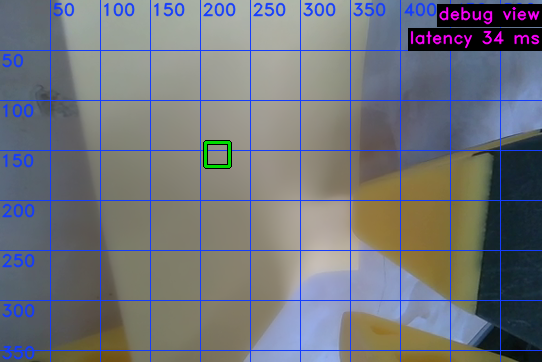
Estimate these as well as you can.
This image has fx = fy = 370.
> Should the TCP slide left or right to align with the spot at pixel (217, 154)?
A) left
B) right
A) left
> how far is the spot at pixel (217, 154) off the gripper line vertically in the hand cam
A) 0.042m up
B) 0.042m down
A) 0.042m up
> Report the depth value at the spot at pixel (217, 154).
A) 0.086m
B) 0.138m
A) 0.086m
